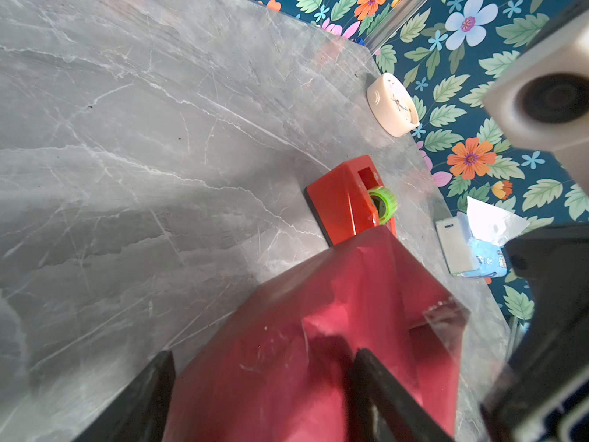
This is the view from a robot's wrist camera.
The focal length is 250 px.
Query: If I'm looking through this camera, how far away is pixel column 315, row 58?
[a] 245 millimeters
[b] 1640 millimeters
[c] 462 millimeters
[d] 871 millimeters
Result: c
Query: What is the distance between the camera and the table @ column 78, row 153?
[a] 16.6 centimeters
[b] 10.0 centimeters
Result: a
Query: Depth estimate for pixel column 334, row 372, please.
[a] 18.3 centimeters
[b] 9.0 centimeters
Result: b
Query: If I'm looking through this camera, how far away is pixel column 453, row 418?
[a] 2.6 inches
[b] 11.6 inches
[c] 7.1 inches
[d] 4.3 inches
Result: d
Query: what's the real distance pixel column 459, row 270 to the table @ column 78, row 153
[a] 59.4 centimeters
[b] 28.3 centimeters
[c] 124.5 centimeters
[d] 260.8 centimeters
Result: a
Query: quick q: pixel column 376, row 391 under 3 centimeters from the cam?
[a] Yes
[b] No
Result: b
